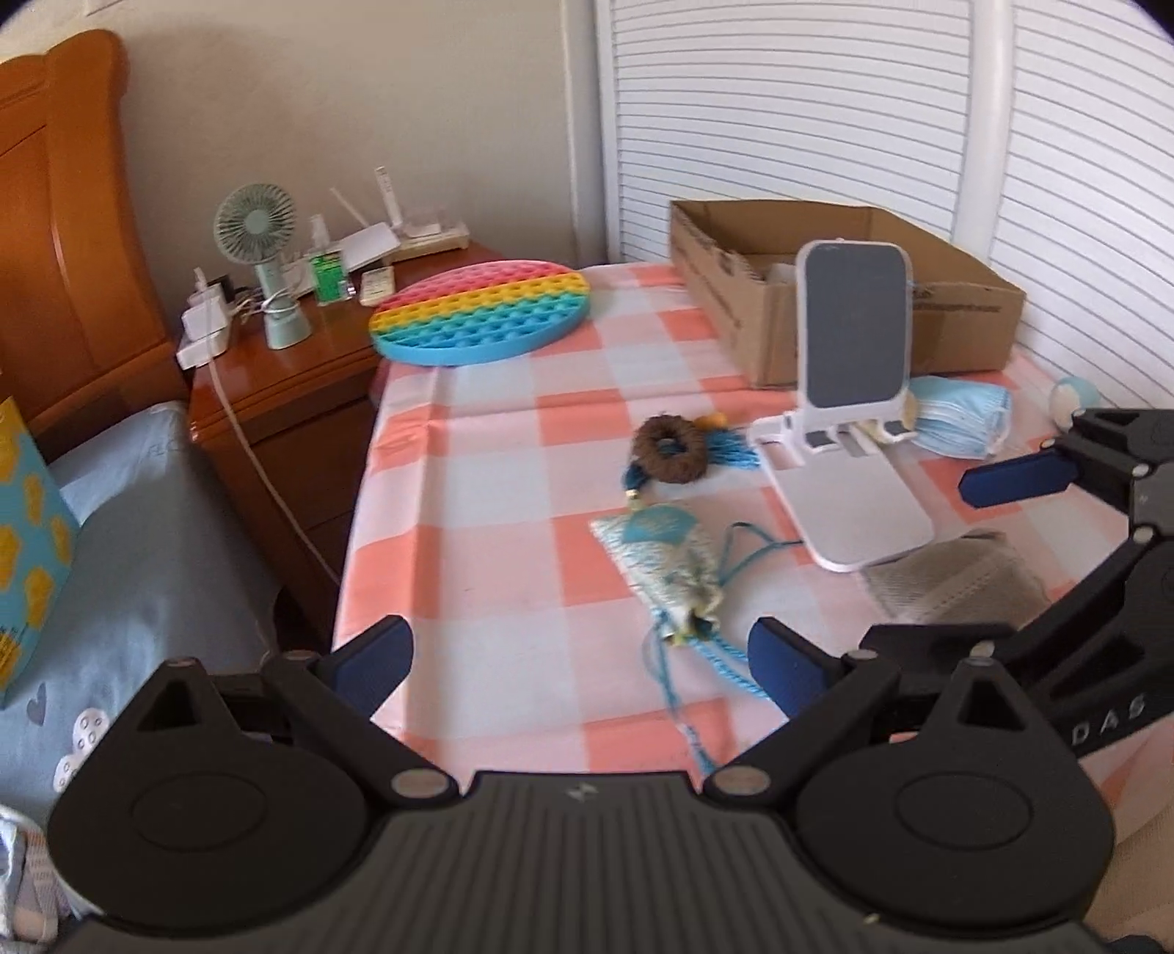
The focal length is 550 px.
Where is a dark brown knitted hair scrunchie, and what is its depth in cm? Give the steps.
Position in the image: (670, 468)
Opposite edges: (632, 449), (706, 449)
Size in pixels = 706 - 632 = 74 px
Actual size ≈ 4.0 cm
Distance from the camera = focal length * actual size / size in pixels = 550 * 4.0 / 74 = 29.7 cm
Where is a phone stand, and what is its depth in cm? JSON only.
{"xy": [853, 511], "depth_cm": 25.7}
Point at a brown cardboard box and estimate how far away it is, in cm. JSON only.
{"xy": [731, 236], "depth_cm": 50.6}
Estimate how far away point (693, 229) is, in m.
0.403
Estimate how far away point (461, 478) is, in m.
0.301
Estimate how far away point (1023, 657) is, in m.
0.098
